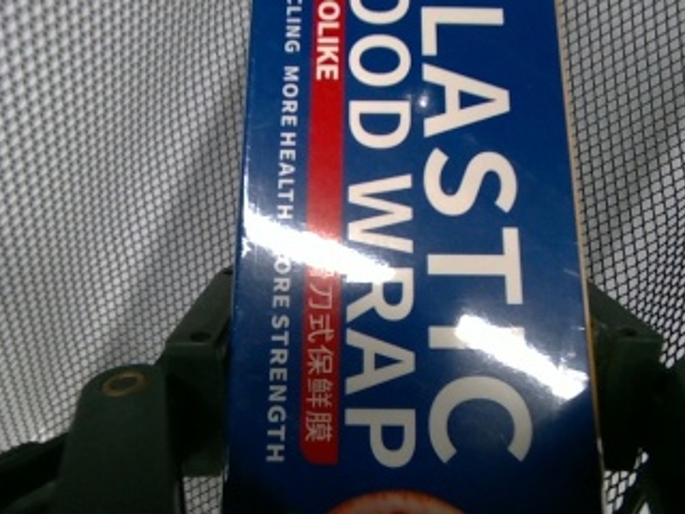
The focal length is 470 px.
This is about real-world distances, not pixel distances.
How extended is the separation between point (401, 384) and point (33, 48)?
21.8cm

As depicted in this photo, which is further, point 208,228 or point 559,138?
point 208,228

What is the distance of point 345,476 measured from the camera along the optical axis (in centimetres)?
6.4

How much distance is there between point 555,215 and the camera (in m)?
0.071

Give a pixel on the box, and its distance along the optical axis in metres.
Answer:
(414,245), 0.071 metres

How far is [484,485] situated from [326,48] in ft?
0.236

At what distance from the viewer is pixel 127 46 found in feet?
0.627

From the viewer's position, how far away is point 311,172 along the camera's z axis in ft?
0.244

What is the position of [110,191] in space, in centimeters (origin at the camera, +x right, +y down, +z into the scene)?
(-9.6, -2.7, 19.4)

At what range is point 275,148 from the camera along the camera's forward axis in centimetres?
7.6

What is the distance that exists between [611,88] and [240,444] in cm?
16.7

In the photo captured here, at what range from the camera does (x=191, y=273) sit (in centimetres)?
18.7

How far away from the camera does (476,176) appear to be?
73mm

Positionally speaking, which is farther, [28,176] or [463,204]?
[28,176]

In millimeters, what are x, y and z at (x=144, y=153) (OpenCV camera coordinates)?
(-81, -42, 191)

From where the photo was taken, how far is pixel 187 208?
18.8 cm

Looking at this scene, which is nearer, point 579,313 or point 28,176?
point 579,313
